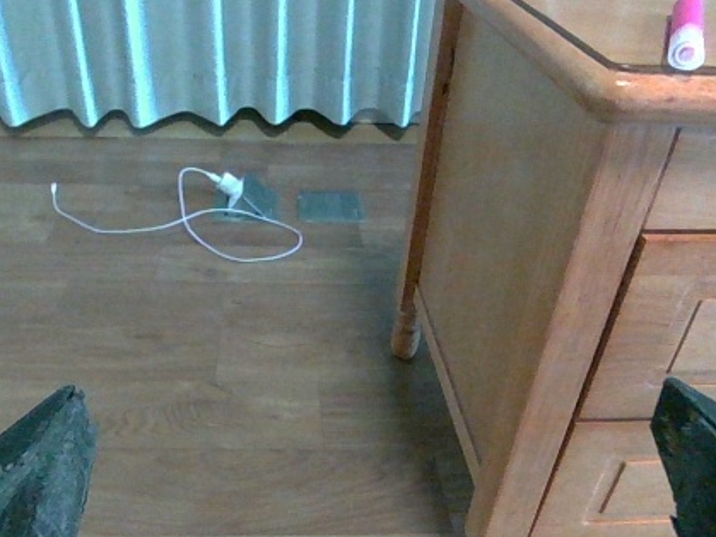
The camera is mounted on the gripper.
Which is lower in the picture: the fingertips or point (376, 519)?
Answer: Point (376, 519) is lower in the picture.
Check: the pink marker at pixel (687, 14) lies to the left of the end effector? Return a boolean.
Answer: false
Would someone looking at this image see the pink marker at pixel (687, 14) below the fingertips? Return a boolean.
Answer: False.
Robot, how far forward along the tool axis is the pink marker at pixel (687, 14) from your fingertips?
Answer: 11.7 inches more.
